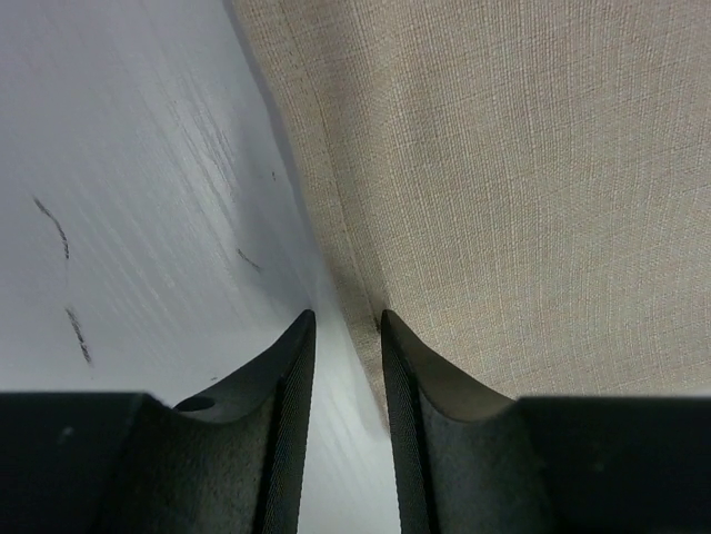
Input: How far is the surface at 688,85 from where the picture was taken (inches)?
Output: 4.7 inches
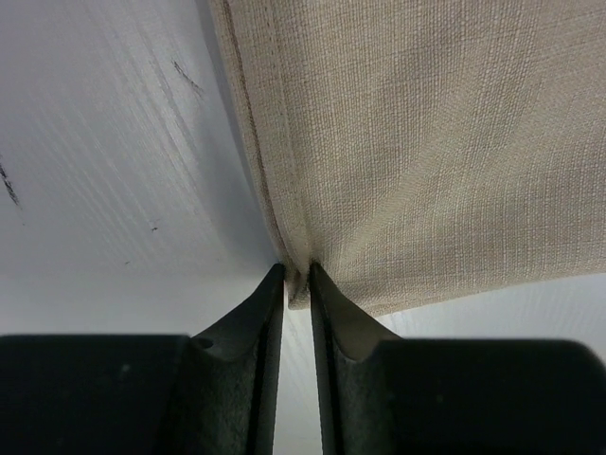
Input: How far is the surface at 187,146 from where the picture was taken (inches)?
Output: 4.5 inches
